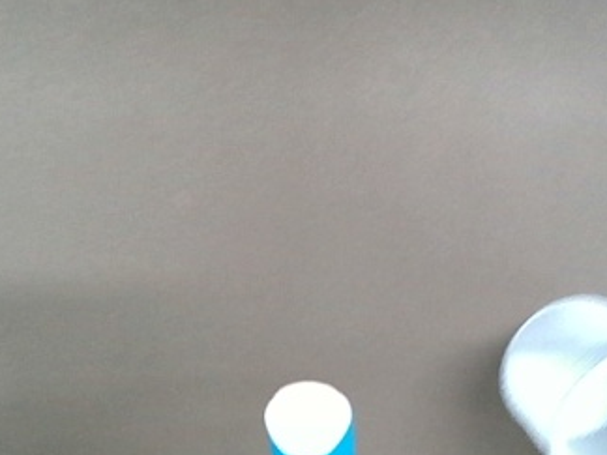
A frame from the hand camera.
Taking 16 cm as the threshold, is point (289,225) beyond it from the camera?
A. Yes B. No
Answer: A.
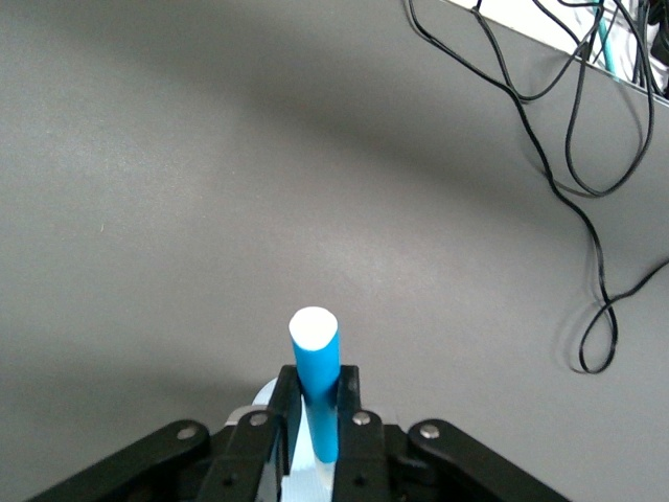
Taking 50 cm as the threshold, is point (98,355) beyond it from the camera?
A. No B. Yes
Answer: A.
